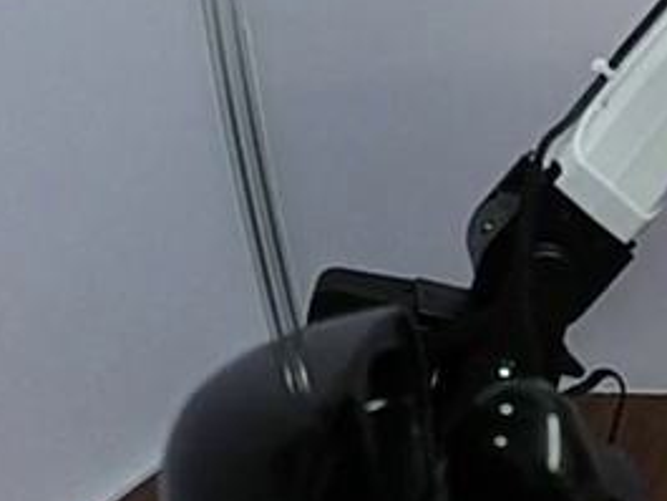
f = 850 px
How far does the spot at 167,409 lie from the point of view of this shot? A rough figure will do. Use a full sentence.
From where the picture was taken, the spot at 167,409 is about 86 centimeters away.
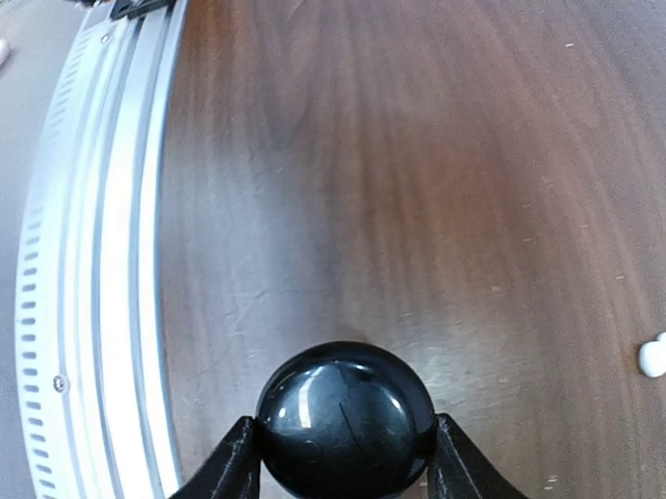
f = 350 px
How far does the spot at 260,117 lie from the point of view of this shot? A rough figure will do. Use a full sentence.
From where the picture was taken, the spot at 260,117 is about 19 centimeters away.
